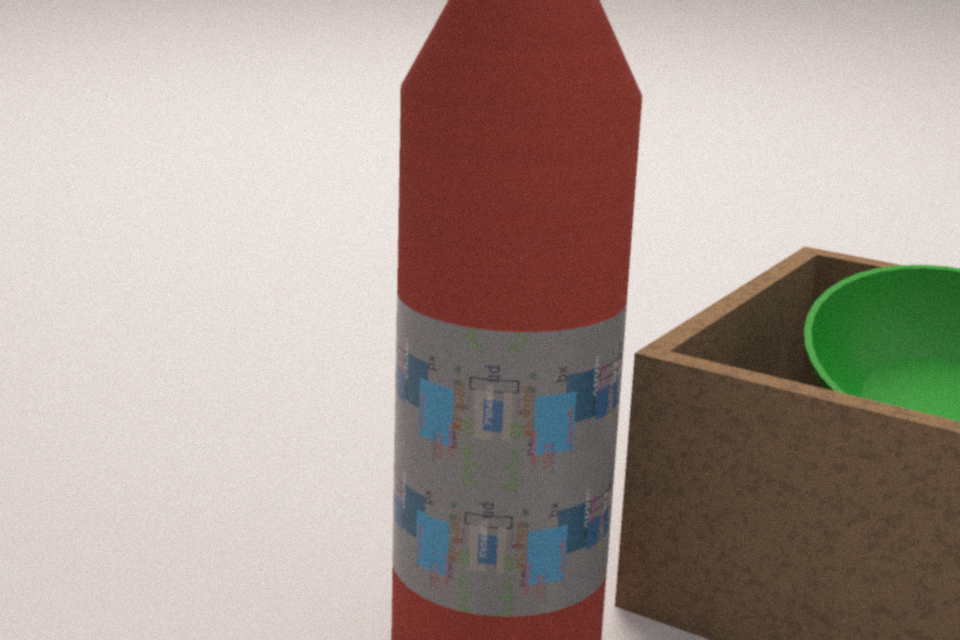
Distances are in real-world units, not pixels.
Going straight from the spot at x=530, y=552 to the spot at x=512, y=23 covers 19.4 cm.
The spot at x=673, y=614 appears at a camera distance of 59.5 cm.
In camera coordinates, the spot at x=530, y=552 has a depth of 51.7 cm.
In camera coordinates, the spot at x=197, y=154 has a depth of 140.5 cm.
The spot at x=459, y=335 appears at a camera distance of 49.2 cm.
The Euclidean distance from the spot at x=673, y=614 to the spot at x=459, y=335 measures 18.3 cm.
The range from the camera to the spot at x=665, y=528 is 58.5 cm.
